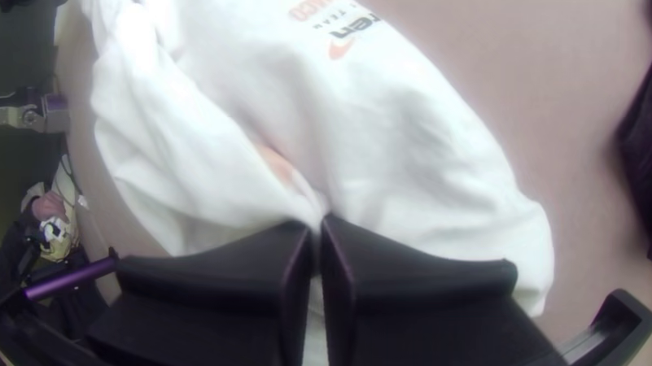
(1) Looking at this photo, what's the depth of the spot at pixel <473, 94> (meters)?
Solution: approximately 0.110 m
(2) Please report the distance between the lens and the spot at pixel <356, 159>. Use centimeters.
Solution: approximately 10.7 cm
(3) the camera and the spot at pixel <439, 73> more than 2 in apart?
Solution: yes
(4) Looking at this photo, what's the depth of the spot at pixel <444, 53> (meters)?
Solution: approximately 0.111 m
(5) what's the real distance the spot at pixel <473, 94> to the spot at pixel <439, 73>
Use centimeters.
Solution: approximately 1.9 cm
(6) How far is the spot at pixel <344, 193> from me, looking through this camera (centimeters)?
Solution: approximately 10.8 cm
